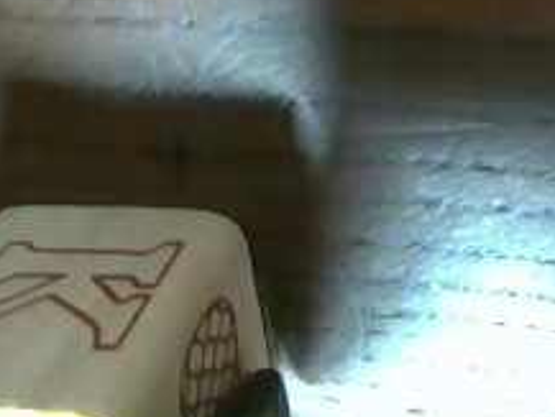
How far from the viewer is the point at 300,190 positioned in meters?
0.091

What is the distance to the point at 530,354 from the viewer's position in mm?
95

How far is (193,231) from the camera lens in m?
0.093

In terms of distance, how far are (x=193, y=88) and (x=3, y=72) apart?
2.1 cm

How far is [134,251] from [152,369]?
0.61 inches

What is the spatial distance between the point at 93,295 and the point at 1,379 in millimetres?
11

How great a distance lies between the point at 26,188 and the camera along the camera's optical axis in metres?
0.101

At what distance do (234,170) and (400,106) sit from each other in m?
0.020

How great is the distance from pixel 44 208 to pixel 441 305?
0.046 meters

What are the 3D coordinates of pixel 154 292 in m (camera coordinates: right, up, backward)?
(-0.011, -0.008, -0.085)

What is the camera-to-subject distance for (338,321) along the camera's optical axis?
0.100 meters

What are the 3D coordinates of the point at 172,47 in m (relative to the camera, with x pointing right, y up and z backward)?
(-0.010, 0.016, -0.086)

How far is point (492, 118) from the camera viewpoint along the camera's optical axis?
8.1 centimetres

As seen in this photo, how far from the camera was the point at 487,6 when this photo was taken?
0.075m

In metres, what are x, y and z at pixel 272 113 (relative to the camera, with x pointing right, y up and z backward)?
(0.000, 0.010, -0.087)

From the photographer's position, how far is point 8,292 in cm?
8.8

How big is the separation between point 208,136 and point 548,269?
0.130 feet

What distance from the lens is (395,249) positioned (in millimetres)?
92
